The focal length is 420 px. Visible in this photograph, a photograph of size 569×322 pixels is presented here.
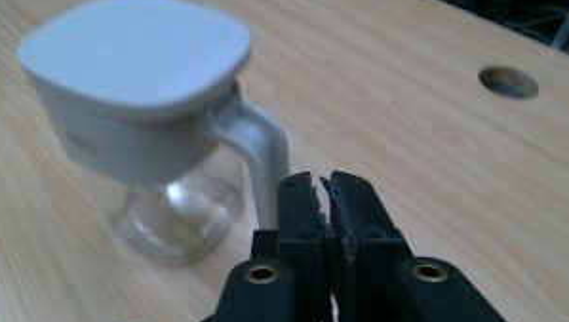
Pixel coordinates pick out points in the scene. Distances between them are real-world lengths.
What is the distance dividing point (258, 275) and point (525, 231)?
0.772 feet

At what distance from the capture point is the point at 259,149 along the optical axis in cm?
17.6

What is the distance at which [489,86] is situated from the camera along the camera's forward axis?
1.185 ft

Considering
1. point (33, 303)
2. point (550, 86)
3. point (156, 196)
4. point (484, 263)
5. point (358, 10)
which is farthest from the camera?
point (358, 10)

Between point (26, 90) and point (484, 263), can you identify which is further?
point (26, 90)

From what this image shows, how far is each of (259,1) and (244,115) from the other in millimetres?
311

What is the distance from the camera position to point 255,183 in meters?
0.186

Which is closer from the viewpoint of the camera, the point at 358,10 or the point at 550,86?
the point at 550,86

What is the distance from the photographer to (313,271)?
0.249ft

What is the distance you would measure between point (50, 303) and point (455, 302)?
215 mm

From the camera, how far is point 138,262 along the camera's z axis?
0.749 feet

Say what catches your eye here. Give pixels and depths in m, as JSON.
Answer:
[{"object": "handle", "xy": [259, 151], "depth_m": 0.176}]

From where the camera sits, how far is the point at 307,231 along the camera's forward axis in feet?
0.260

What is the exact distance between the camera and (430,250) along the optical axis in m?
0.238

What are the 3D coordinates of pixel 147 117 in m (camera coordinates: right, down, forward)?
(-0.050, -0.016, 0.151)

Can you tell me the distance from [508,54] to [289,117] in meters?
0.229

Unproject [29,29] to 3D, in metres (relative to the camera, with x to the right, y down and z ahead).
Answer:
(-0.244, -0.125, 0.399)

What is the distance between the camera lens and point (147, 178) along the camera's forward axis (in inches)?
6.99
